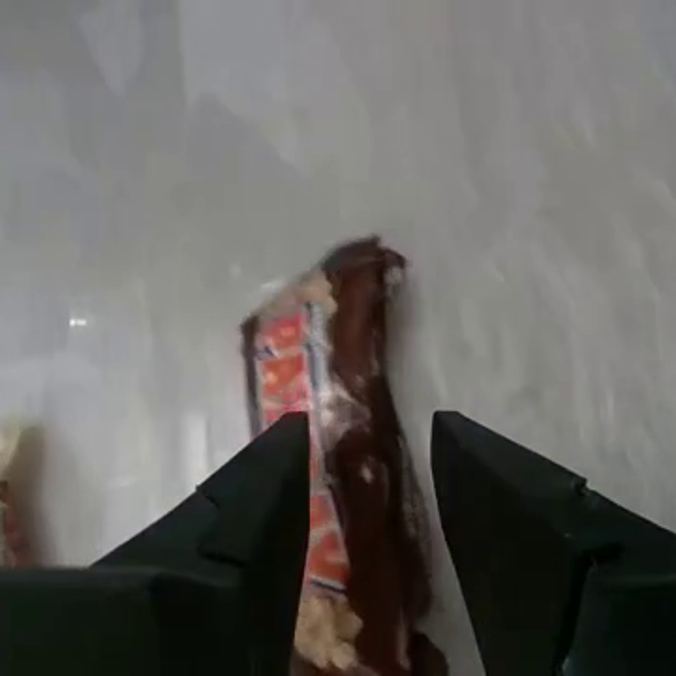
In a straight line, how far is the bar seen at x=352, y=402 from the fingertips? 4.3 cm
